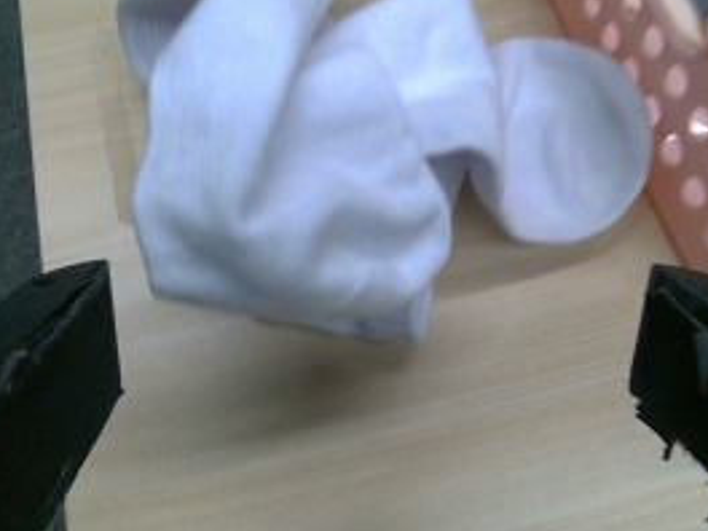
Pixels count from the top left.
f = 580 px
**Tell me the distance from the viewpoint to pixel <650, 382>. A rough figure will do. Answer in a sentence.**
The camera is separated from pixel <650, 382> by 4 in.

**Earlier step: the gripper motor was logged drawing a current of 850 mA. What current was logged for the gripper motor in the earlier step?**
The gripper motor was logged drawing 850 mA.

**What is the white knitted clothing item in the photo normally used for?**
It is a sock, normally worn on the foot to keep it warm and comfortable.

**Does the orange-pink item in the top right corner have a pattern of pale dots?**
Yes, it does.

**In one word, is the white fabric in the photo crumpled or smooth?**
Crumpled

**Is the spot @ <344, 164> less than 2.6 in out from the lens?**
no

